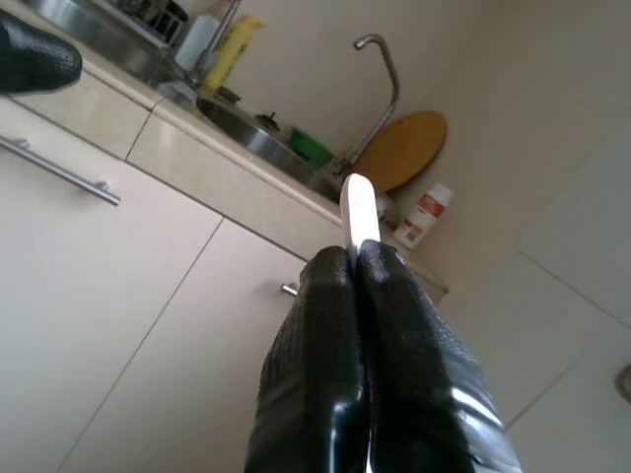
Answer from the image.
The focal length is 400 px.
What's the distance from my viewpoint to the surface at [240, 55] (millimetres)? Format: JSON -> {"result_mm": 973}
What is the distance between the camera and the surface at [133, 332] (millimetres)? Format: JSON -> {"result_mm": 608}
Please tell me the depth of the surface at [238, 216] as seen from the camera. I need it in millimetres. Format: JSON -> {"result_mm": 560}
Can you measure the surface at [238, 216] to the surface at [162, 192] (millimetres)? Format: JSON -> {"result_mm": 104}
